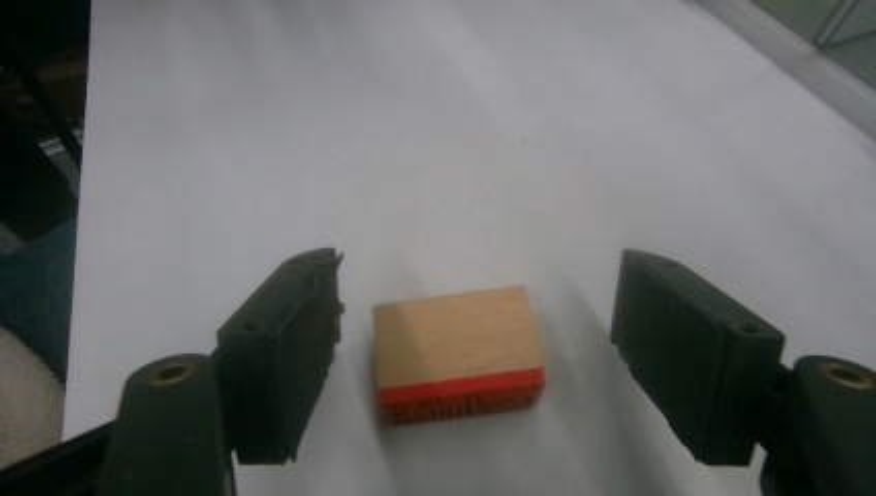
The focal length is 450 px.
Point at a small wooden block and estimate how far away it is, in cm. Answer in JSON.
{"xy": [457, 350], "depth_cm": 9.9}
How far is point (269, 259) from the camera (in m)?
0.130
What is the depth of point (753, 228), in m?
0.124
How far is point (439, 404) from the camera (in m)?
0.098
